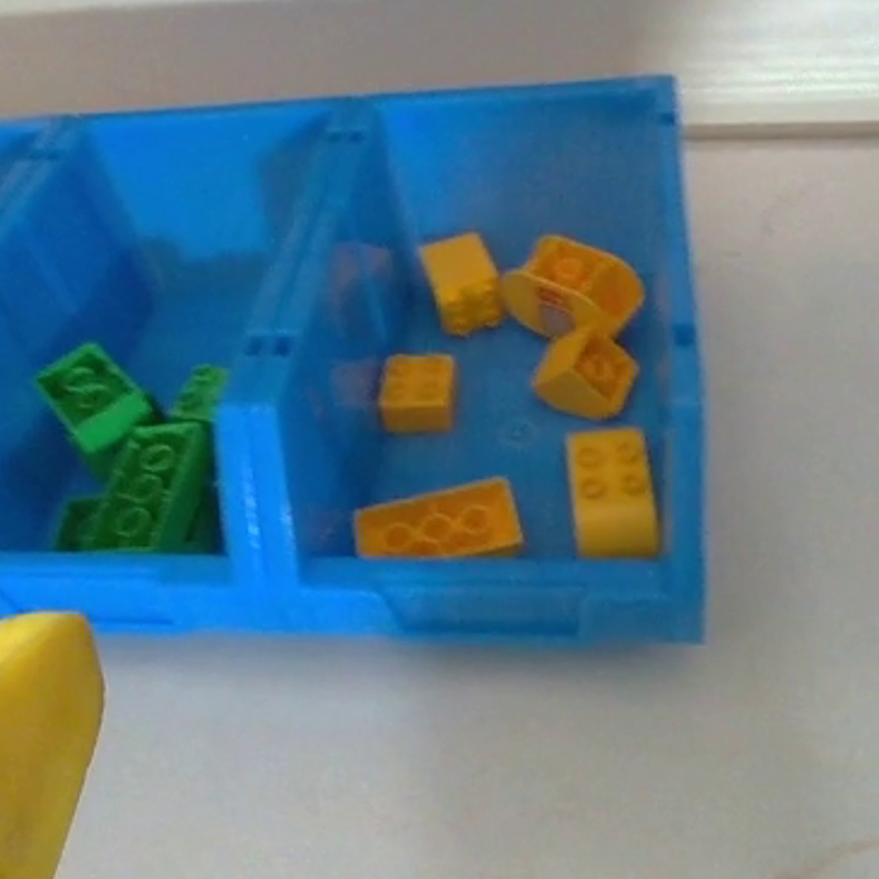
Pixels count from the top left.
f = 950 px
- lateral gap to the square yellow brick at <415, 379>: Left 41 mm.
- distance from fingertips to the green brick at <148, 511>: 314 mm.
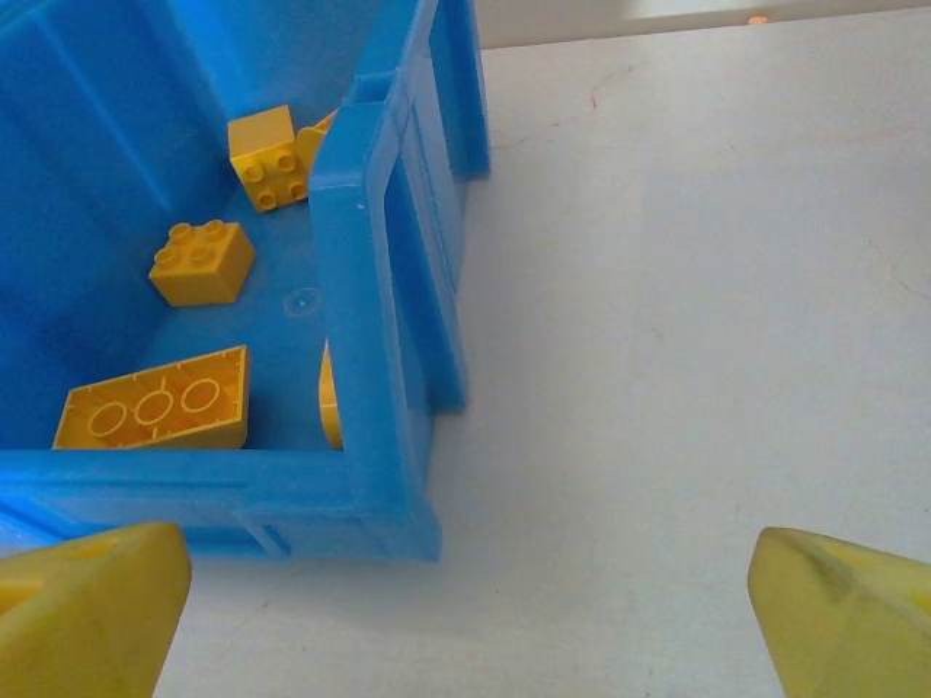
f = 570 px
- lateral gap to the square yellow brick at <269, 167>: Left 96 mm.
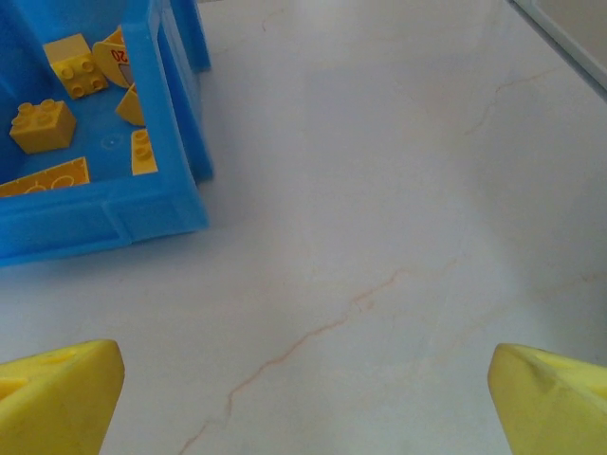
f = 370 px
- lateral gap to the yellow brick at <43, 128>: Left 185 mm.
